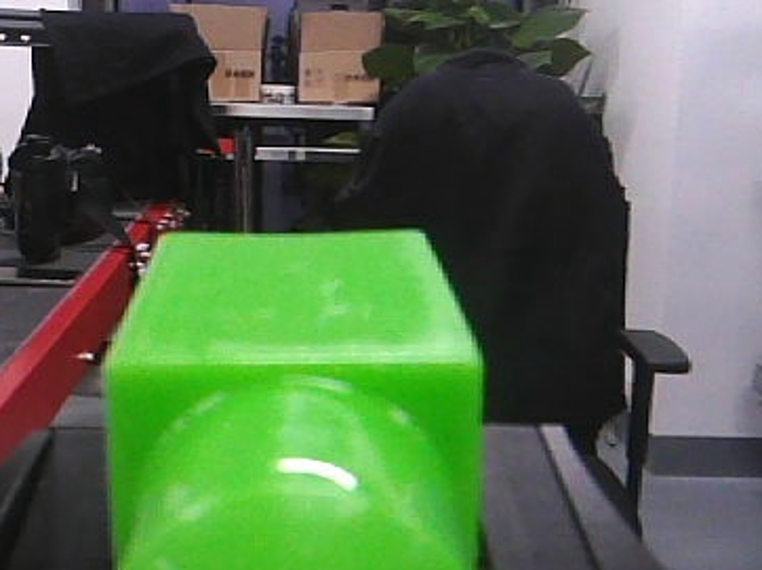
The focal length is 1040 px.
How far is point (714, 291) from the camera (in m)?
2.731
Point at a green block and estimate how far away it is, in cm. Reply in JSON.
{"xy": [291, 356], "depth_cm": 8.6}
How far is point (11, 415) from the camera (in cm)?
107.9
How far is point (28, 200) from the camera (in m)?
1.725
